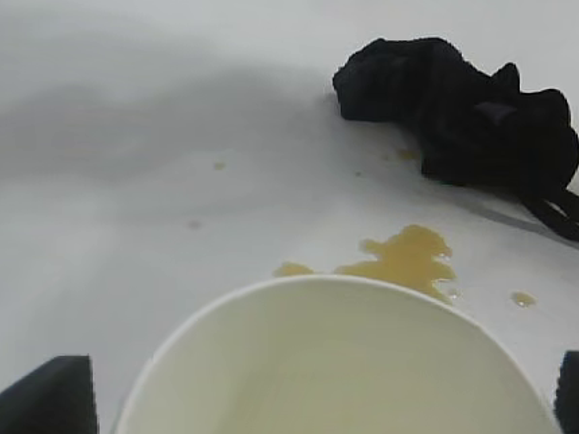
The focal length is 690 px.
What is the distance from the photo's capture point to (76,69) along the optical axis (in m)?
0.336

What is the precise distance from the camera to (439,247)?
0.866 ft

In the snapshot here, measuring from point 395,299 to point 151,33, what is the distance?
29.4cm

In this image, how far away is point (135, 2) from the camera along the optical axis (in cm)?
40.7

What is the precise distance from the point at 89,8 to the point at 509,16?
0.282 meters

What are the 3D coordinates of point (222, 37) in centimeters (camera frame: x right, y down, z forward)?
(-3.8, -10.3, 38.6)

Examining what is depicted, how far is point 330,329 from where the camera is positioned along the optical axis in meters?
0.133

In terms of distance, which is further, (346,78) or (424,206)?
(346,78)

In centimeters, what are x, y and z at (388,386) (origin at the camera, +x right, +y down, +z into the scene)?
(2.0, 3.4, 13.4)

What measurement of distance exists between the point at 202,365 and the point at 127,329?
0.093 meters

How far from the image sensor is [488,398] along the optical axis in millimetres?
114

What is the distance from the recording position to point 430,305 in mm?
123

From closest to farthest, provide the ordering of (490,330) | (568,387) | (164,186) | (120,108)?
(568,387) < (490,330) < (164,186) < (120,108)

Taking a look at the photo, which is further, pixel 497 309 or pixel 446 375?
pixel 497 309

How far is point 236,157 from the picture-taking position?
0.296 meters

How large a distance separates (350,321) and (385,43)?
8.63 inches

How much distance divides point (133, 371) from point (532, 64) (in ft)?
1.060

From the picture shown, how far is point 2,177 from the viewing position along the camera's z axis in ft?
0.867

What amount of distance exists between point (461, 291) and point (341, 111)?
4.94 inches

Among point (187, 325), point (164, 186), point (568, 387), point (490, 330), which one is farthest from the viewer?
point (164, 186)

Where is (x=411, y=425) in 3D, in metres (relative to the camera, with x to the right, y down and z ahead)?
(0.025, 0.042, 0.133)

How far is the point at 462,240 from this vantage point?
26.9 cm

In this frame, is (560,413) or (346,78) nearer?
(560,413)
